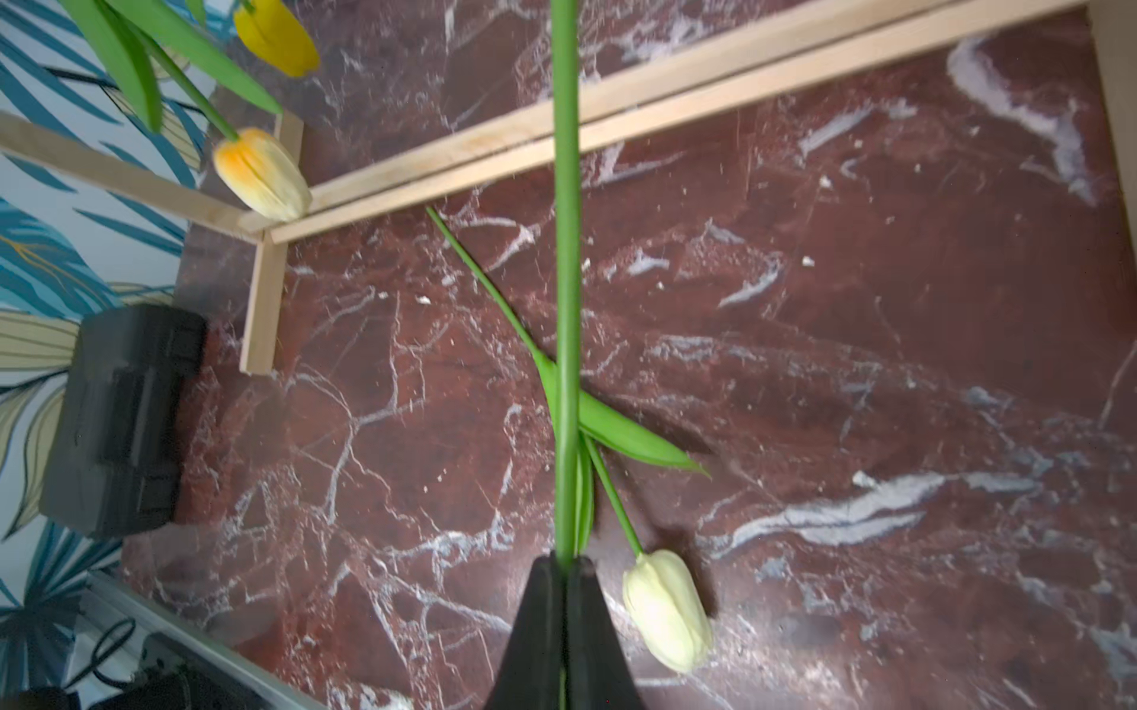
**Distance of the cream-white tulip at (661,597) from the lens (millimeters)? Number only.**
184

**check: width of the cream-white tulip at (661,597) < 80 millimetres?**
Yep.

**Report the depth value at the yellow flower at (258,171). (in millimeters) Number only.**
258

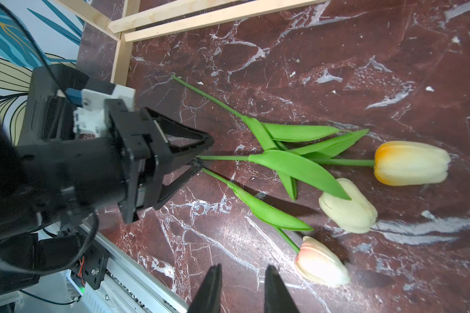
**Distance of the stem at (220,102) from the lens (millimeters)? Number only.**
270

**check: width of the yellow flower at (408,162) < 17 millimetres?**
Nope.

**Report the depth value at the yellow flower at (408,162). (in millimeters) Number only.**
141

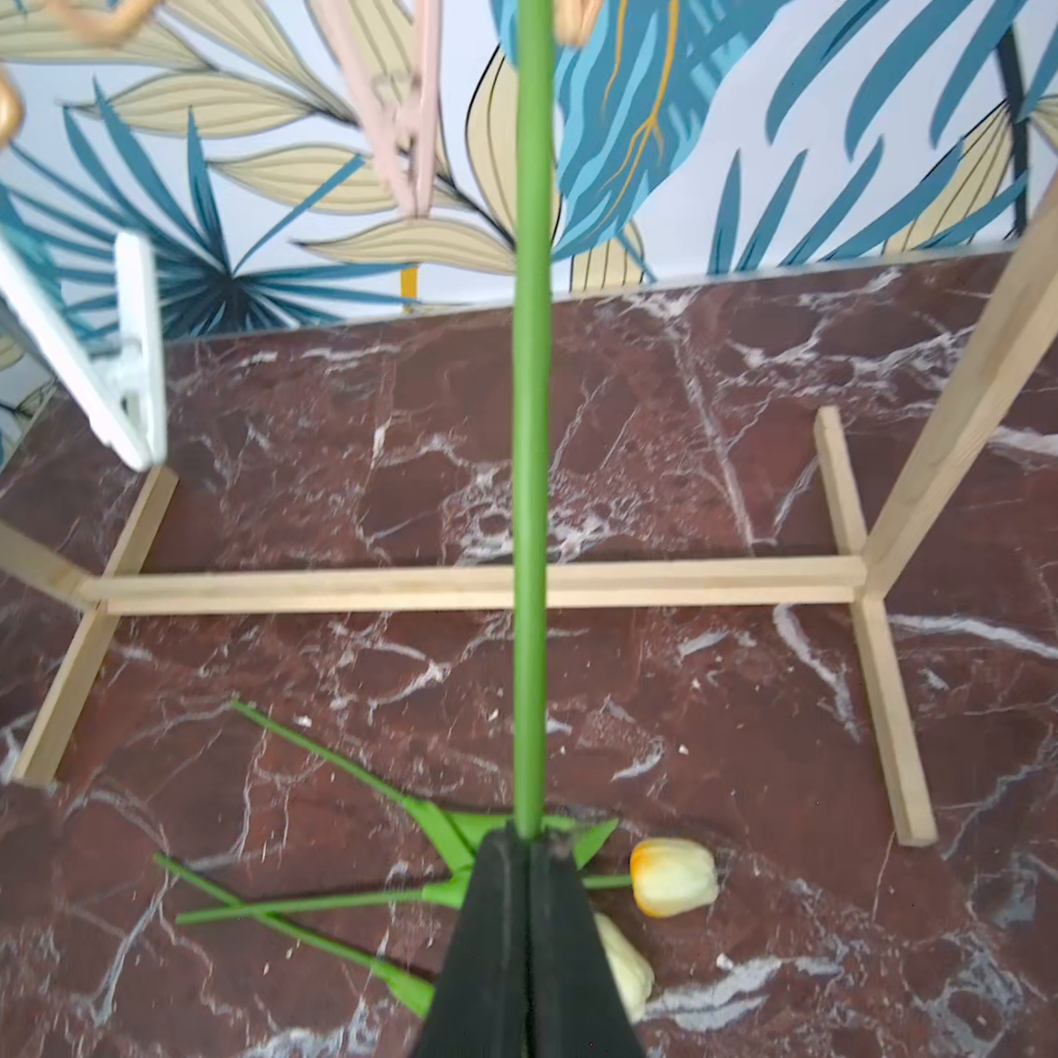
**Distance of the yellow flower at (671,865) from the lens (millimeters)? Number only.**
308

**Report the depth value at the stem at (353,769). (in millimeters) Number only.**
405

